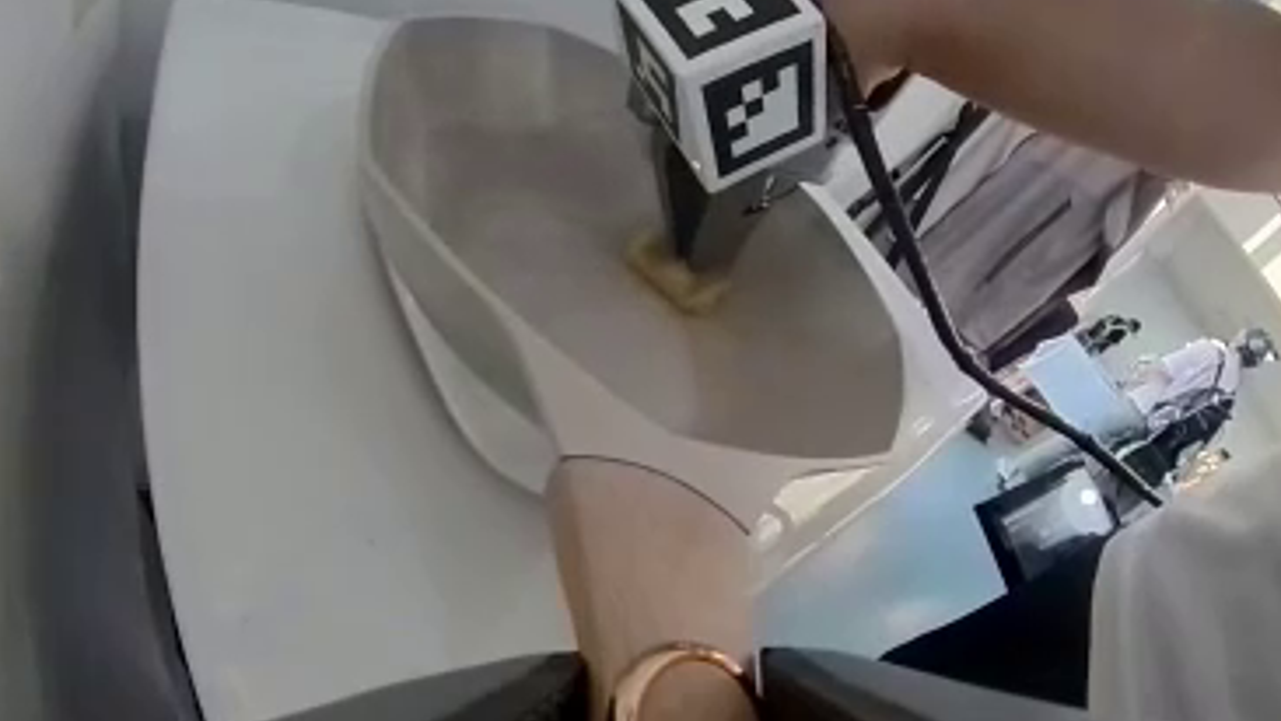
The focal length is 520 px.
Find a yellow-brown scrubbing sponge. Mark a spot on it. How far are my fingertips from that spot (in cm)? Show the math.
Where the fingertips would meet: pixel (713, 626), depth ≈ 11.0 cm
Yellow-brown scrubbing sponge: pixel (694, 295), depth ≈ 35.0 cm
Ahead = object depth - fingertip depth = 35.0 - 11.0 = 24.0 cm
Right of the fingertips ≈ 0.4 cm
Down from the fingertips ≈ -11.3 cm
Distance = √(ahead² + right² + down²) = √(24.0² + 0.4² + (-11.3)²) = 26.5 cm
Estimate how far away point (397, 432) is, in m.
0.17
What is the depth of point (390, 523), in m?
0.16
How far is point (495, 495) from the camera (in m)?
0.19
